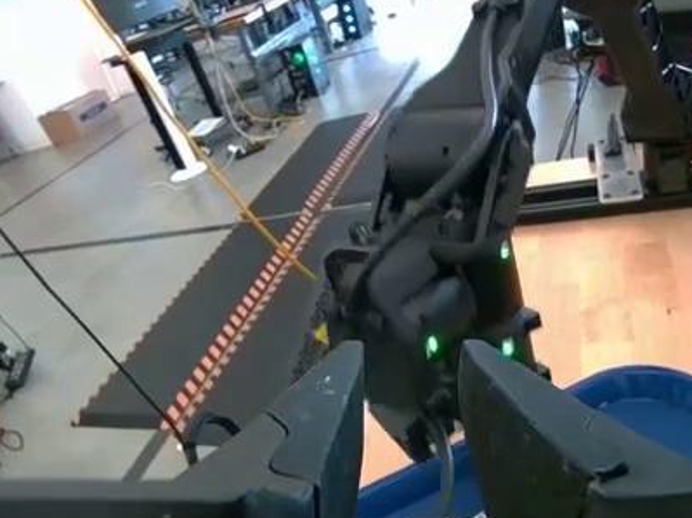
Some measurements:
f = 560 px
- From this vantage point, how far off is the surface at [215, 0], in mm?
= 4669
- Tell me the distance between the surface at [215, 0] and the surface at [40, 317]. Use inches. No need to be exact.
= 119
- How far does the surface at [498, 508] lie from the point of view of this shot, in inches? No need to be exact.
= 3
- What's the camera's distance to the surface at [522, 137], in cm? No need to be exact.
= 29
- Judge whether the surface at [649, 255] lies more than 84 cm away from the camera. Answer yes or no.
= no
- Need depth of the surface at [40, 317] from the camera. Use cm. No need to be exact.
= 293
